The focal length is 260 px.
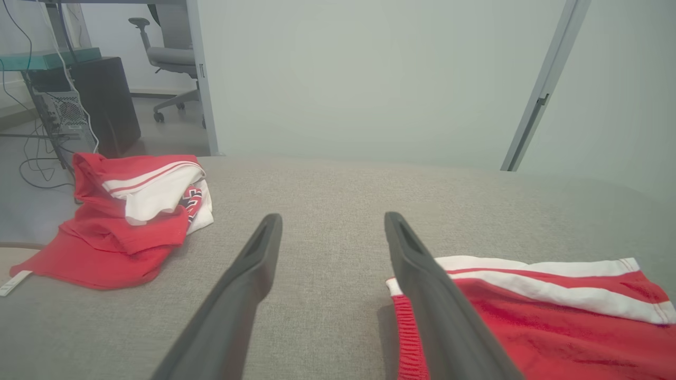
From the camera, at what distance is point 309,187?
0.418 m

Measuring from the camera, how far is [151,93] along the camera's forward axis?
2589 mm

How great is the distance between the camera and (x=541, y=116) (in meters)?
0.810

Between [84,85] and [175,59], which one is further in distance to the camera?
[175,59]

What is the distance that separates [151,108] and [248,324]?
294.8cm

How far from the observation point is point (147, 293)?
24.1 cm

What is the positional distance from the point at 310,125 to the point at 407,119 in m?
0.306

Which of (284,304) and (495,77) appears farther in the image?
(495,77)

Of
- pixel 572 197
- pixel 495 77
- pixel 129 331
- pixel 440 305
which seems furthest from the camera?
pixel 495 77

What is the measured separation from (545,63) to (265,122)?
2.788 ft

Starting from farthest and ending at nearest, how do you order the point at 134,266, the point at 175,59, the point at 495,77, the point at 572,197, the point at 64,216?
the point at 175,59
the point at 64,216
the point at 495,77
the point at 572,197
the point at 134,266

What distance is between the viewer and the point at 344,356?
0.211 m

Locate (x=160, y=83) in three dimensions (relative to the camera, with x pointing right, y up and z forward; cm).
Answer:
(-178.7, 119.6, 253.1)

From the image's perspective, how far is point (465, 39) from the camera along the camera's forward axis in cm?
69.8

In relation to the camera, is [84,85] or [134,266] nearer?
[134,266]

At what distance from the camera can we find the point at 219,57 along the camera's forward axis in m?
0.718

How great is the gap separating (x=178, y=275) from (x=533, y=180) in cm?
61.3

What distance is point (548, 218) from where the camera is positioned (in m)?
0.385

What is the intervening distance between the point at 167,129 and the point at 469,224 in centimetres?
221.9

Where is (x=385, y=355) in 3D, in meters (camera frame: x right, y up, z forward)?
(0.039, -0.128, 0.214)

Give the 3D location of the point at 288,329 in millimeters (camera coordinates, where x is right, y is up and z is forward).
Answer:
(-44, -110, 224)

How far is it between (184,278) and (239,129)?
2.196ft

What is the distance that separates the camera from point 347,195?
401 mm
